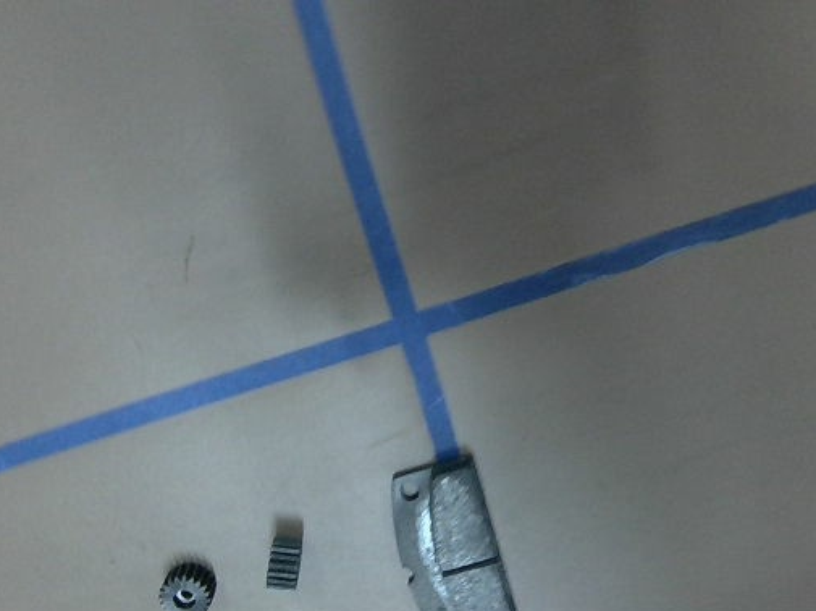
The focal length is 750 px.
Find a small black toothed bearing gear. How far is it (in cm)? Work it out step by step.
Position in the image: (188, 589)
Edges: (163, 585), (213, 597)
Size in the image = √((213 − 163)² + (597 − 585)²) = 51 px
Physical size ≈ 2.1 cm
Distance from the camera = focal length × physical size ÷ size in the image = 750 × 2.1 ÷ 51 = 30.9 cm
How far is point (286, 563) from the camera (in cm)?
31.2
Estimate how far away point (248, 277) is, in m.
0.281
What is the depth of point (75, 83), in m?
0.257
